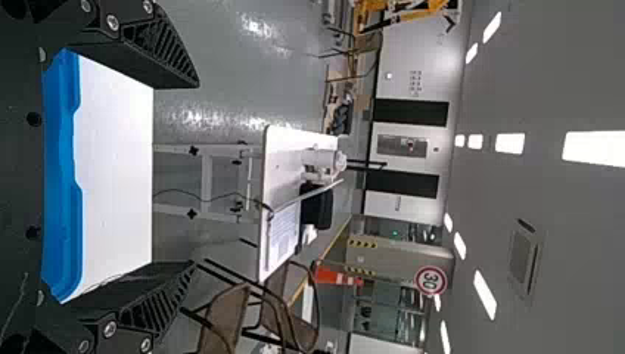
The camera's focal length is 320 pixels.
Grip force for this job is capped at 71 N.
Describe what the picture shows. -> Seen sideways past black gripper parts and a white panel with a blue edge, a large room holds a white-topped table, brown chairs, an orange cone and a round speed sign under bright ceiling lights.
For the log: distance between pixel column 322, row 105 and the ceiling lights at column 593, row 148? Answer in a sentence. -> The actual distance between pixel column 322, row 105 and the ceiling lights at column 593, row 148 is close to 303 cm.
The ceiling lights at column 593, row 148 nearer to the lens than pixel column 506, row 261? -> Yes.
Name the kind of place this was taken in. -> An indoor lab or workshop
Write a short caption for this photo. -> A sideways view of an indoor workspace with a table, chairs and a round sign marked 30.
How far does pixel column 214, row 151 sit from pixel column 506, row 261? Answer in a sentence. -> Pixel column 214, row 151 lies at a distance from pixel column 506, row 261 of about 449 cm.
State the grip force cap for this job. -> 71 N
